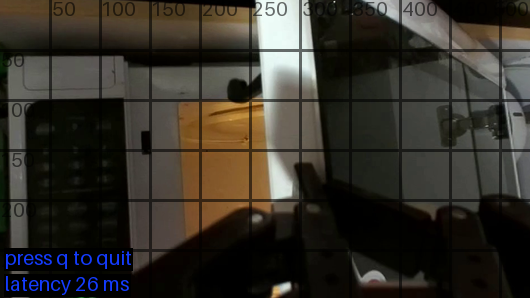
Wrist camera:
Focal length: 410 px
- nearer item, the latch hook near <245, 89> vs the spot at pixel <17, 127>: the spot at pixel <17, 127>
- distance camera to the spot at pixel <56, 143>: 33.4 centimeters
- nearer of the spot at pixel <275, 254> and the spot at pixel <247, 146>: the spot at pixel <275, 254>
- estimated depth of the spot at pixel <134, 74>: 39.0 centimeters
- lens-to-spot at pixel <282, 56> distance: 17.2 centimeters
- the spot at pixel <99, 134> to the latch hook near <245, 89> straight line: 14.3 centimeters
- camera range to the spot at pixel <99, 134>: 34.6 centimeters
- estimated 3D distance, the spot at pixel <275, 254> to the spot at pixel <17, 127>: 29.4 centimeters
